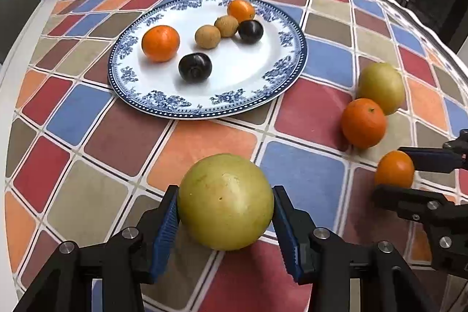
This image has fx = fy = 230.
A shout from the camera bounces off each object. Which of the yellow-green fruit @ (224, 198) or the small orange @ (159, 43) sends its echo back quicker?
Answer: the yellow-green fruit
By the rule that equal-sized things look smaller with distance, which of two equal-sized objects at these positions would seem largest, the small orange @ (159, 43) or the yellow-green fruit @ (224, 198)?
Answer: the yellow-green fruit
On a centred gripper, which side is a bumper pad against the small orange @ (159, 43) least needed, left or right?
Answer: right
